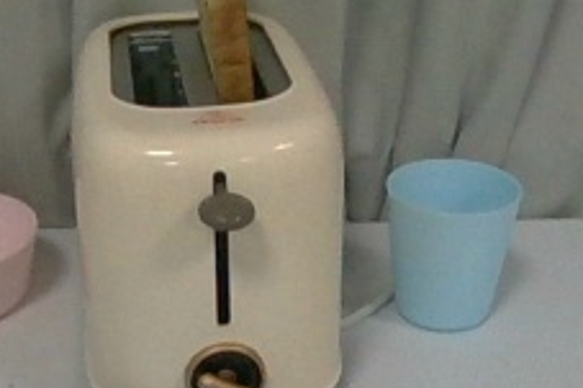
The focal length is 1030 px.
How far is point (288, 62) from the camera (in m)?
0.54
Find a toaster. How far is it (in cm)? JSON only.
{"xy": [209, 204], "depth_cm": 45.1}
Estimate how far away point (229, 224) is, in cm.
44.9
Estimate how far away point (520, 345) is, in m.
0.59
